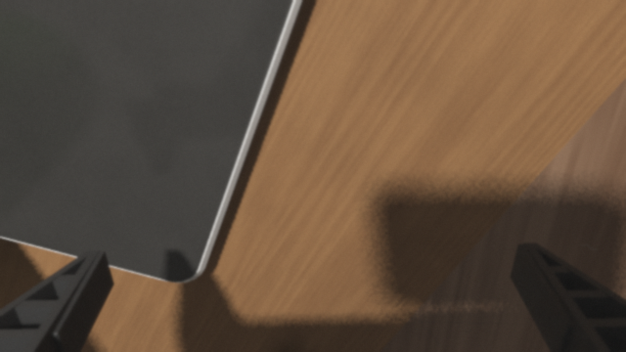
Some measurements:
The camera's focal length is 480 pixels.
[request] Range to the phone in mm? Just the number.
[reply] 126
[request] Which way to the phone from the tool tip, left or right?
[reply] left
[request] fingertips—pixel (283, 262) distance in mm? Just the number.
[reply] 47
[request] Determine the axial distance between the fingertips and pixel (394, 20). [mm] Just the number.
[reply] 37
